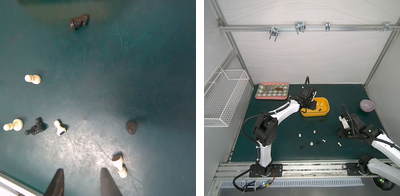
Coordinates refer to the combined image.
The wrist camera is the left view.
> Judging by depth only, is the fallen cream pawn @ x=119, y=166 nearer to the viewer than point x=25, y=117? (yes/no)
Yes
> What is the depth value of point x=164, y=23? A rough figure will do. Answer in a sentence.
The camera is separated from point x=164, y=23 by 20 centimetres.
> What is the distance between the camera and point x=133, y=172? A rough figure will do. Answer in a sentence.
From where the picture was taken, point x=133, y=172 is about 20 centimetres away.
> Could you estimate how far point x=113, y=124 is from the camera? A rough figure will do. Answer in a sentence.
The estimated depth of point x=113, y=124 from the camera is 21 centimetres.
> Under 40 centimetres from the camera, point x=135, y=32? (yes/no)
Yes
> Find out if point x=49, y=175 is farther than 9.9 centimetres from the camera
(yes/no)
Yes
